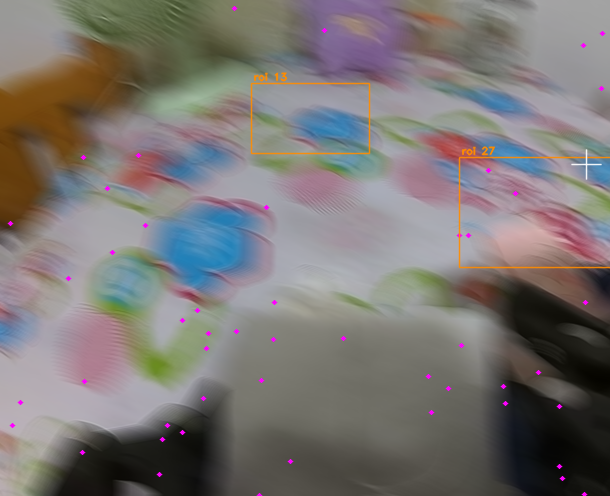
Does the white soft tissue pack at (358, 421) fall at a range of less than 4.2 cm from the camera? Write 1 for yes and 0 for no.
0
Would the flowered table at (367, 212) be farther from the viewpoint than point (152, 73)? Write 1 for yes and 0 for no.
0
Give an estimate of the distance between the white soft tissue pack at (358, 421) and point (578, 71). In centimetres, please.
about 83.9 cm
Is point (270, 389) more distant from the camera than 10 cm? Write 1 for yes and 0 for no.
0
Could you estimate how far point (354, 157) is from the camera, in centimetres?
about 29.0 cm
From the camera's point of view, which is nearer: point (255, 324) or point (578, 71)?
point (255, 324)
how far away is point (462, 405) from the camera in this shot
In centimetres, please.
about 7.6 cm
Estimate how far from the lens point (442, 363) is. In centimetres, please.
about 8.4 cm
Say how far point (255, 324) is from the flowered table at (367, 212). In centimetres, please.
about 16.0 cm
